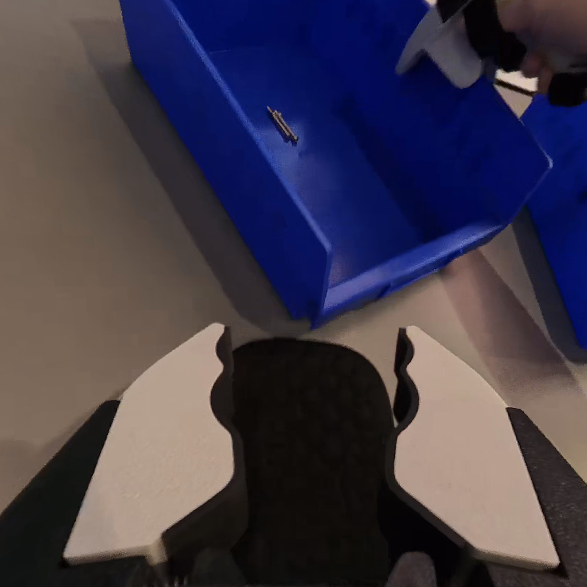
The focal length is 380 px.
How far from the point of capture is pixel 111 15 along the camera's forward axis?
0.39 m

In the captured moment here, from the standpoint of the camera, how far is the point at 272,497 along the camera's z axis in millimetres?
207

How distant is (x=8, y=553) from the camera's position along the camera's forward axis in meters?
0.06

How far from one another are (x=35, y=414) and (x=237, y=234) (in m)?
0.18

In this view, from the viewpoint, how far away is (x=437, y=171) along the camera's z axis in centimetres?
36.1

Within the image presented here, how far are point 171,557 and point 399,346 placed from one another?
0.278 feet

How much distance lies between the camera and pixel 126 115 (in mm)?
336

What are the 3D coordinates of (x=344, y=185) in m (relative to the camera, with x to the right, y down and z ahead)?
(0.049, -0.093, 0.367)

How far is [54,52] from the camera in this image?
34.7cm

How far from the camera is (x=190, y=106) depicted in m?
0.29

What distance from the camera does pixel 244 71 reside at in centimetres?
40.0

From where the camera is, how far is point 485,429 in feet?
0.26

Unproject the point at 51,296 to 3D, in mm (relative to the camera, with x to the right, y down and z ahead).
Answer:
(-148, 5, 251)

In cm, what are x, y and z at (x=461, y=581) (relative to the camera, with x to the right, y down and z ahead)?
(2.8, 4.8, 5.6)
